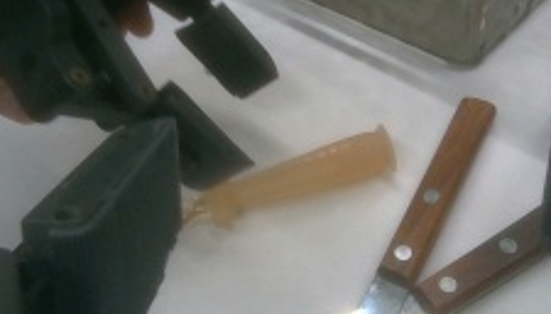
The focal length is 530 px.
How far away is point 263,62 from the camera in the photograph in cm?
22.8

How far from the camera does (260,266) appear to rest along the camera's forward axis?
210mm

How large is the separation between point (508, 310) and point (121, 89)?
14.6 cm

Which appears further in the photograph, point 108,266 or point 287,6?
point 287,6

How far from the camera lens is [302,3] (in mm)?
326

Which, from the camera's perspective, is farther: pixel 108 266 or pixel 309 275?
pixel 309 275

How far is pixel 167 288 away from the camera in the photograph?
0.695ft

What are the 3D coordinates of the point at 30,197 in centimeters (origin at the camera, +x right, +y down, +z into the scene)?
(-11.3, 1.8, 25.7)

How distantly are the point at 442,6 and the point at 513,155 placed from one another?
77 millimetres

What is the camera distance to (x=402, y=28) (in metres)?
0.273

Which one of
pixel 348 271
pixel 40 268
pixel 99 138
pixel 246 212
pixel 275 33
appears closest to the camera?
pixel 40 268

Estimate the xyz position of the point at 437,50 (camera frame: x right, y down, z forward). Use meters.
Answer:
(0.083, -0.055, 0.265)

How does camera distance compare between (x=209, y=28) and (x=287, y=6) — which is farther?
(x=287, y=6)

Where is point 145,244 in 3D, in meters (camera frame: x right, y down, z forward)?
(-0.019, 0.013, 0.084)

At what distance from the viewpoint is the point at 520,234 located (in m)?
0.188

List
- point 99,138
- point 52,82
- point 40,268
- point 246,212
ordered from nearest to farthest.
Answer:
point 40,268, point 52,82, point 246,212, point 99,138

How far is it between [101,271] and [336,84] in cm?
21.6

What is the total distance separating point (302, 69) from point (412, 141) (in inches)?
3.03

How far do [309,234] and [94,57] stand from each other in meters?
0.106

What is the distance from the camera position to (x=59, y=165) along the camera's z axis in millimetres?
267

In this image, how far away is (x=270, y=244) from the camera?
8.51 inches

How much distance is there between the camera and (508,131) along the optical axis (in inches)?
9.12

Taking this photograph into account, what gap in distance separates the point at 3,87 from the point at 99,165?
12.9cm
